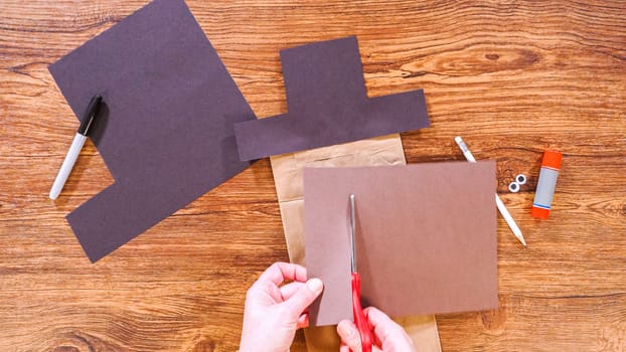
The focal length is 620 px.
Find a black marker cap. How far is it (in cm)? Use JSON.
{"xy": [90, 115], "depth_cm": 74.1}
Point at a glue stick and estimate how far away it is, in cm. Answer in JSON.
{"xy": [546, 184], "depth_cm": 75.1}
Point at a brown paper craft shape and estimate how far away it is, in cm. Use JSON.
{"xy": [403, 237], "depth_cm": 73.5}
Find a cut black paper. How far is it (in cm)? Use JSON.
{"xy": [327, 105], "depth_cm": 75.0}
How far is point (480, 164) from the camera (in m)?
0.737
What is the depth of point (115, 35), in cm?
75.4
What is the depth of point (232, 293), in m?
0.761
